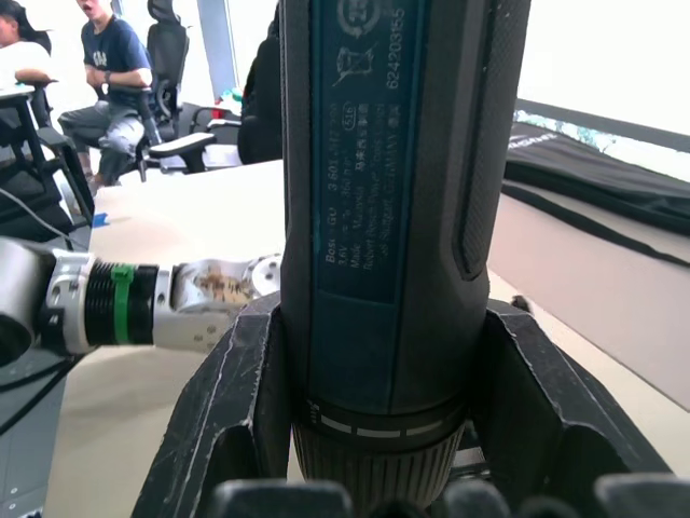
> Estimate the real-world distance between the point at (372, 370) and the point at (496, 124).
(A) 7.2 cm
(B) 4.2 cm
B
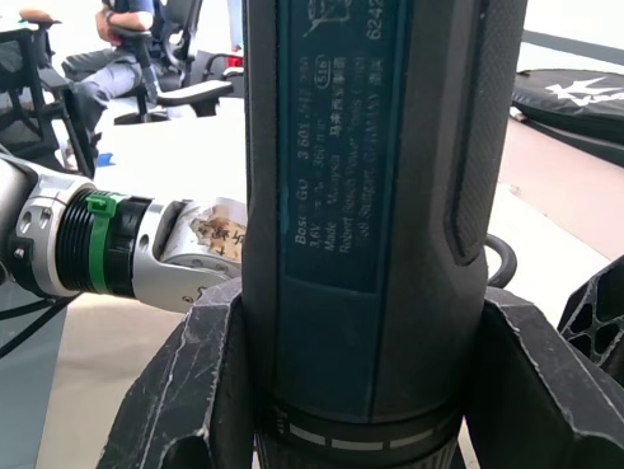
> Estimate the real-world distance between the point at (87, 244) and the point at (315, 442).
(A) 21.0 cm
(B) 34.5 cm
A
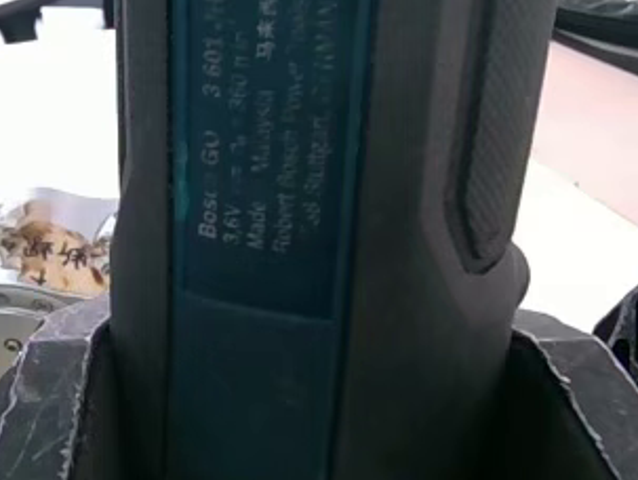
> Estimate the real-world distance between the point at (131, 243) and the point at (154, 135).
1.0 cm.
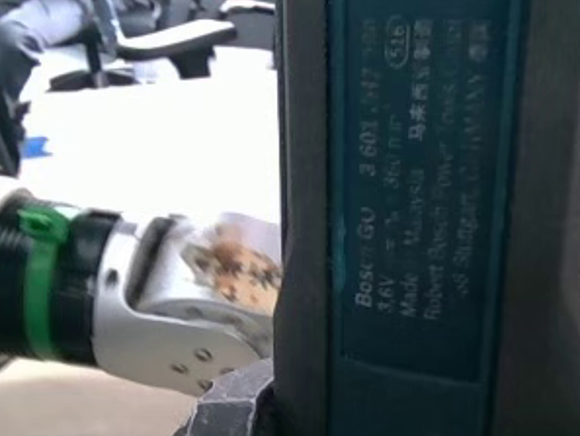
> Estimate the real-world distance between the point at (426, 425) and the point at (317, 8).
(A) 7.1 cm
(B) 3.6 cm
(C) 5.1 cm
B
